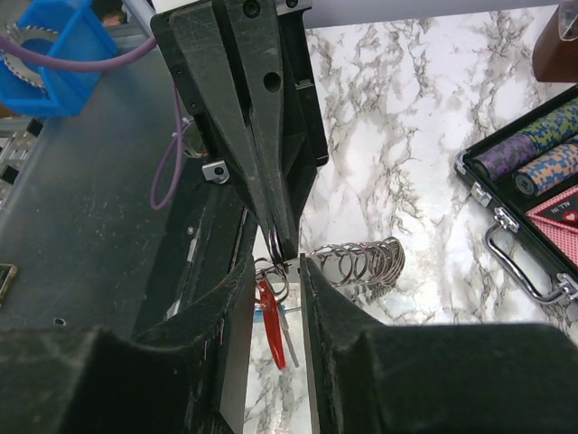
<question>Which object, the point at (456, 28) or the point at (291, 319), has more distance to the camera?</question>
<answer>the point at (456, 28)</answer>
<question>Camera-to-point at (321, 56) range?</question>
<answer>64.7 centimetres</answer>
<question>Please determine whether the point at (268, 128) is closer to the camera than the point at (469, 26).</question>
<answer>yes</answer>
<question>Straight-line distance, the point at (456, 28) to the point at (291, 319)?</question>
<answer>55.3 centimetres</answer>
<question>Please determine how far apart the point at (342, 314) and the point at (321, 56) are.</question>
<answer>64.7 centimetres</answer>
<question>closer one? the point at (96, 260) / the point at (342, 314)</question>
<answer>the point at (342, 314)</answer>
